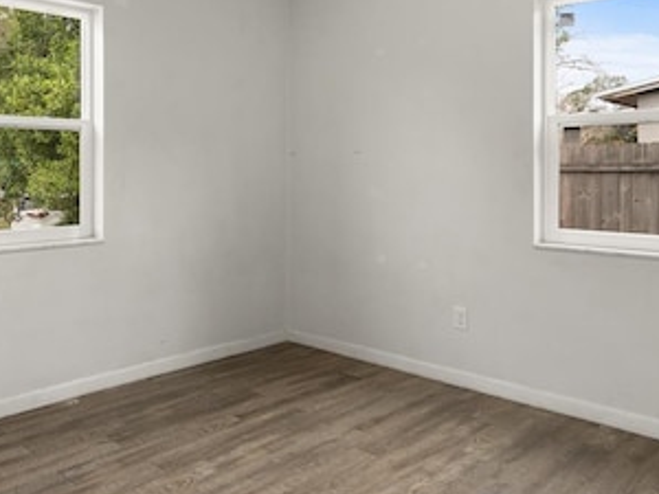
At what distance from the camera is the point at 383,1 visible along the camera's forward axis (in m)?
4.23

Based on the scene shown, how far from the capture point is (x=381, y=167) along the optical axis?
4374 millimetres

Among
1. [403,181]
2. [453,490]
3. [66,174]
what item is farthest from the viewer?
[403,181]

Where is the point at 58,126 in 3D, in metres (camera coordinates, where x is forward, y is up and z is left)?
(3.42, 0.65, 1.48)

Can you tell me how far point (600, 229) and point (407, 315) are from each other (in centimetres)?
118

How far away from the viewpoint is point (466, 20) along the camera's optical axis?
392 cm

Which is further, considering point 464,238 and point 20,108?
point 464,238

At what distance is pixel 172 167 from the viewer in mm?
4015

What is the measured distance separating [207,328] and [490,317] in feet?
5.57

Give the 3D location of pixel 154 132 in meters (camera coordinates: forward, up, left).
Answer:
(3.88, 0.68, 1.05)

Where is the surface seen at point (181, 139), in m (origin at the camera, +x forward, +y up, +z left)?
(4.05, 0.67, 0.93)

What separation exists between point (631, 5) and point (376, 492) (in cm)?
264

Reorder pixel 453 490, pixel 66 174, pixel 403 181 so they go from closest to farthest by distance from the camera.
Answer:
1. pixel 453 490
2. pixel 66 174
3. pixel 403 181

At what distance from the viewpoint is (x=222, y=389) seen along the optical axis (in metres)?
3.85

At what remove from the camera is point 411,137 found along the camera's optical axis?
4.21 meters

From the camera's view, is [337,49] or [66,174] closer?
[66,174]

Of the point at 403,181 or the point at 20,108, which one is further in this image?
the point at 403,181

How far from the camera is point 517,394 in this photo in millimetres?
3955

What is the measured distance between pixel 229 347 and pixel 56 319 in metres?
1.36

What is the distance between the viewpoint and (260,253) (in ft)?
15.4

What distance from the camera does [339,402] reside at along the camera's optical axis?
12.3 ft

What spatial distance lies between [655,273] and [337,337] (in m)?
1.94

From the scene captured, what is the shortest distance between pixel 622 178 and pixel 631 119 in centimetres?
30
